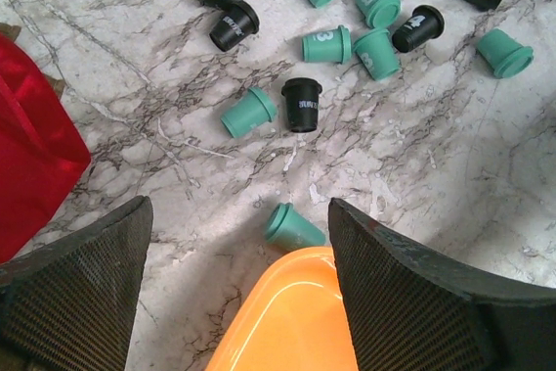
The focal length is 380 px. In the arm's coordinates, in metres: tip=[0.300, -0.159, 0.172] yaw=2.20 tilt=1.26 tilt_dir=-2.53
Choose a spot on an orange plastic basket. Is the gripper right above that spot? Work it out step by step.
Orange plastic basket: pixel (287, 343)
Going straight down, the gripper lands at: (224, 260)
Error right in the picture: about 0.047 m
Error up in the picture: about -0.061 m
Picture right, in the arm's axes = (cos(yaw), sin(yaw)) = (cos(2.20), sin(2.20)) = (-0.589, 0.808)
Picture up, in the arm's axes = (-sin(yaw), cos(yaw)) = (-0.808, -0.589)
Move = error right * picture right + error up * picture up = 0.047 * (-0.589, 0.808) + (-0.061) * (-0.808, -0.589) = (0.022, 0.074) m
Target = tip + move = (0.300, -0.159) + (0.022, 0.074) = (0.322, -0.085) m
Length of the move = sqrt(0.022^2 + 0.074^2) = 0.077 m
Lined up (within 0.02 m)? 0.077 >= 0.02, so no
